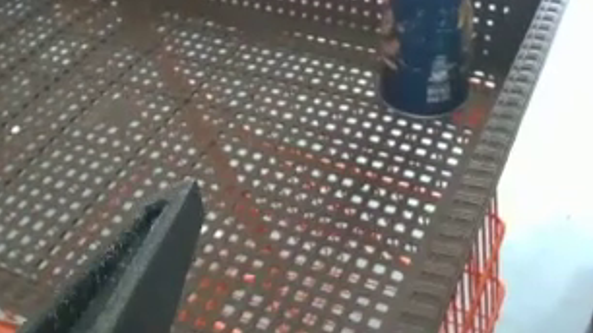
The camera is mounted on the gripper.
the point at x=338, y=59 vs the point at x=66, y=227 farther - The point at x=338, y=59
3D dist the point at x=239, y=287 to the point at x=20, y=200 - 168 millimetres
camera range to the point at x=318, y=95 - 470 millimetres
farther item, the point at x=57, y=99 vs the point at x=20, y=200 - The point at x=57, y=99
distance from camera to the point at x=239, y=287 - 356 millimetres
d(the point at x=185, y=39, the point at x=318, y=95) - 140 millimetres
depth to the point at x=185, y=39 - 548 millimetres
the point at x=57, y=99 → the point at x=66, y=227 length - 135 millimetres
